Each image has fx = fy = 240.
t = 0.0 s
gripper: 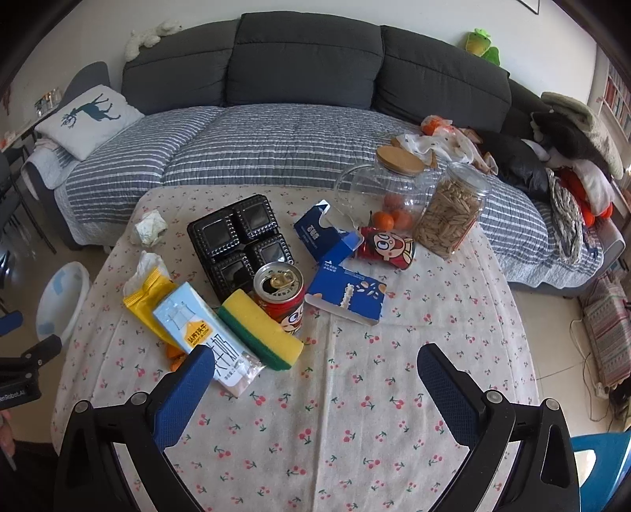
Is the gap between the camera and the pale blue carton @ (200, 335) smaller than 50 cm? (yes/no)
yes

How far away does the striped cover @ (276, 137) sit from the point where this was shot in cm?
49.5

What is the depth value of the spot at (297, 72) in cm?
64.6

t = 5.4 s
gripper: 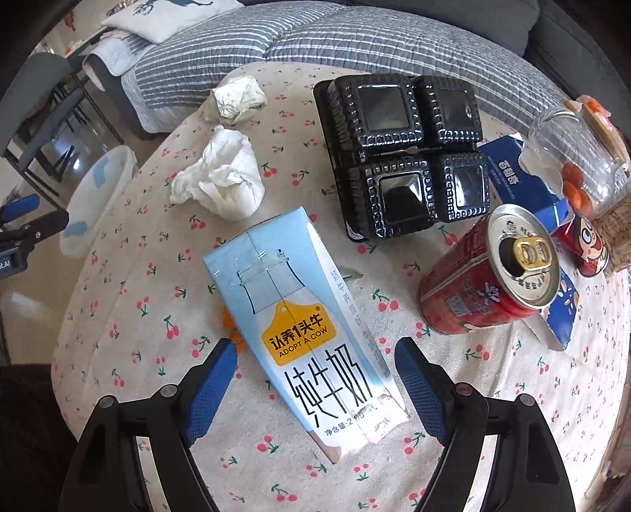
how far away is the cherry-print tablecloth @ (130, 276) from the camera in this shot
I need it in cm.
16.9

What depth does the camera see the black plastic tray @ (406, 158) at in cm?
12.1

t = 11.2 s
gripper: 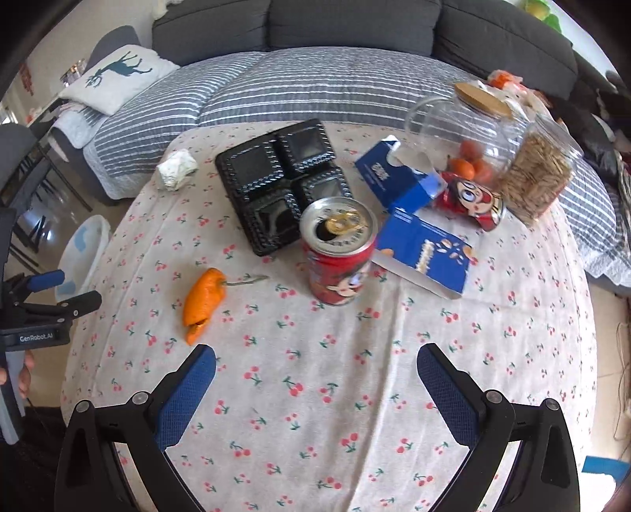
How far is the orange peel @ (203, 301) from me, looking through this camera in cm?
20.2

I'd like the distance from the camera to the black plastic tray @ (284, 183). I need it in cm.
20.7

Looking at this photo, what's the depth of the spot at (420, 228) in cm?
21.5

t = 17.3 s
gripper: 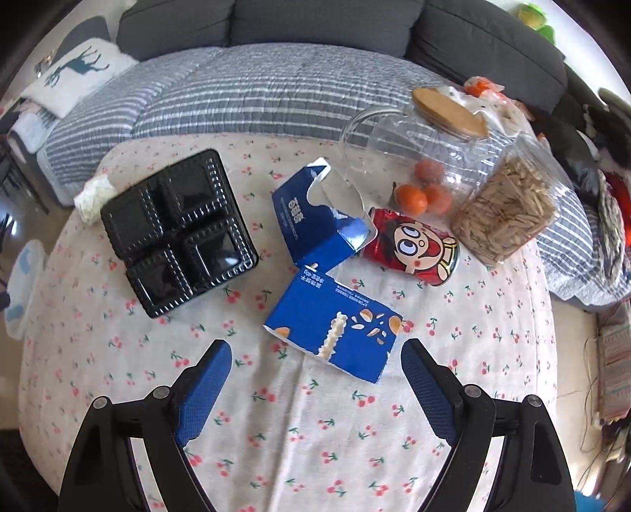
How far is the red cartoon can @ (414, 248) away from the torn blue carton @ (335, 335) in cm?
9.4

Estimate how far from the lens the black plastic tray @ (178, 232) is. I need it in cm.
15.7

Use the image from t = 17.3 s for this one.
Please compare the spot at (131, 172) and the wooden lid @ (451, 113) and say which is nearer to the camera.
wooden lid @ (451, 113)

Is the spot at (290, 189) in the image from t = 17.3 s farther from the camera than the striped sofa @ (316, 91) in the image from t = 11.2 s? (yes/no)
no

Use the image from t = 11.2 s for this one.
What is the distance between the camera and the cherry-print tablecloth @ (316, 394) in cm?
18.2

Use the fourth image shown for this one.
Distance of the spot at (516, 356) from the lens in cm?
20.2

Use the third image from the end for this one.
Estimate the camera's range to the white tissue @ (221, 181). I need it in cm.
16.2

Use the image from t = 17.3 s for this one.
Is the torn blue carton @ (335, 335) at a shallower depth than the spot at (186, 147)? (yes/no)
yes

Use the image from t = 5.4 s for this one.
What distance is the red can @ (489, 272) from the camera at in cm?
7.7

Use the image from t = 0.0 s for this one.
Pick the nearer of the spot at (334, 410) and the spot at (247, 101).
spot at (334, 410)

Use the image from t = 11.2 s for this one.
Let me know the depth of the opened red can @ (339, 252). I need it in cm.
14.6

